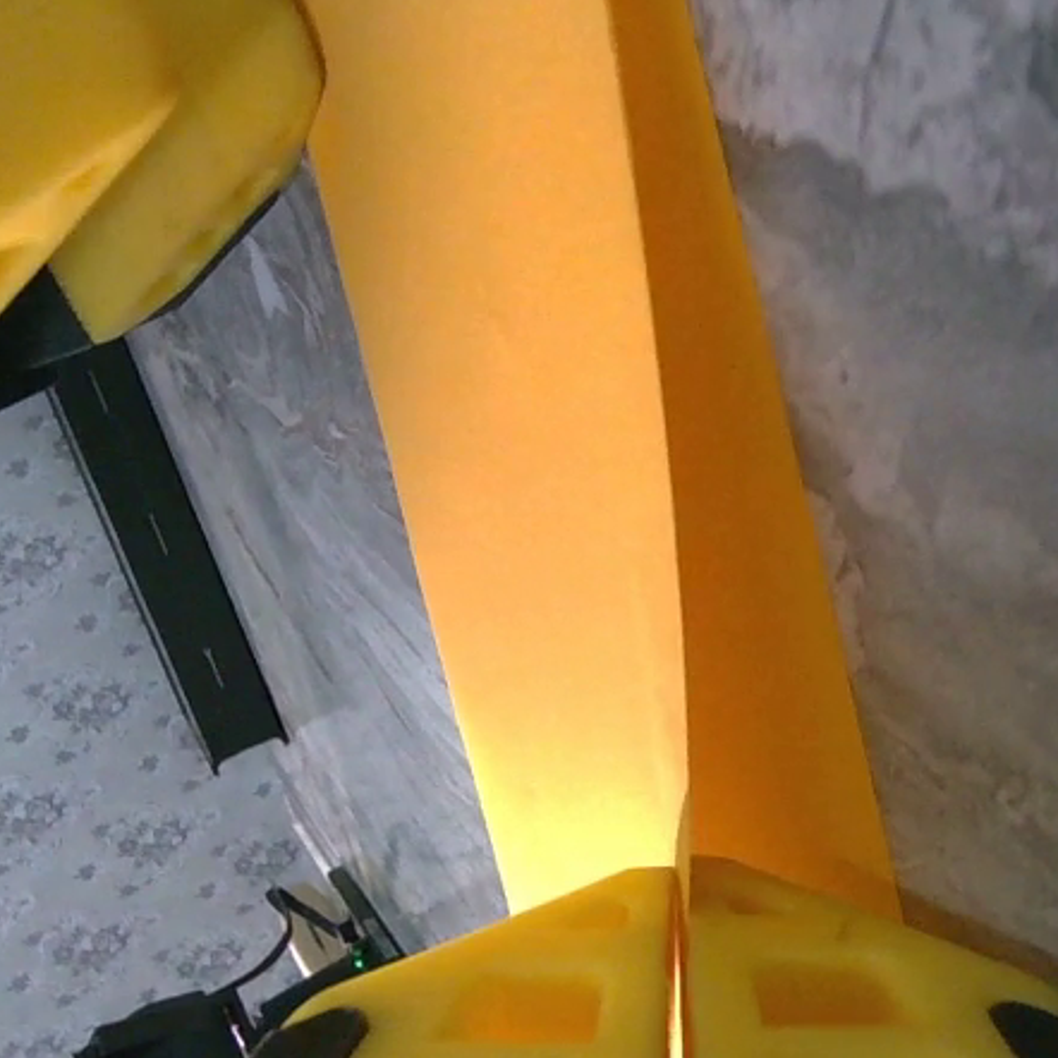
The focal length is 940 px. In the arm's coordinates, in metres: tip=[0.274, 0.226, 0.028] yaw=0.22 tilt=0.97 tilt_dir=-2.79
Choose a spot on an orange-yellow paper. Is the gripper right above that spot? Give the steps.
Orange-yellow paper: pixel (525, 185)
Spot straight below the gripper: (776, 847)
Gap right in the picture ≈ -0.036 m
Gap up in the picture ≈ 0.062 m
Picture right, in the arm's axes = (cos(yaw), sin(yaw)) = (cos(0.22), sin(0.22)) = (0.976, 0.218)
Picture up, in the arm's axes = (-sin(yaw), cos(yaw)) = (-0.218, 0.976)
Move = gap right × picture right + gap up × picture up = -0.036 × (0.976, 0.218) + 0.062 × (-0.218, 0.976) = (-0.049, 0.053) m
Target = tip + move = (0.274, 0.226) + (-0.049, 0.053) = (0.225, 0.279) m
Distance to move = √((-0.049)² + 0.053²) = 0.072 m
Lined up (within 0.02 m)? 0.072 ≥ 0.02, so no
